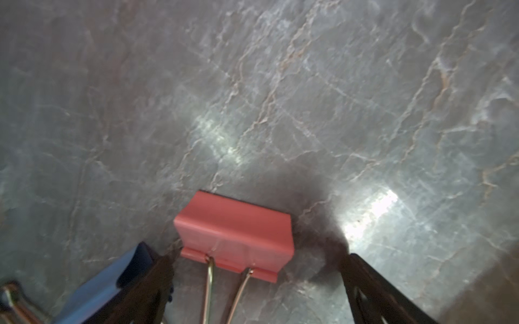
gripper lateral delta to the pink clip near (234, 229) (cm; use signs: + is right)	-1.0
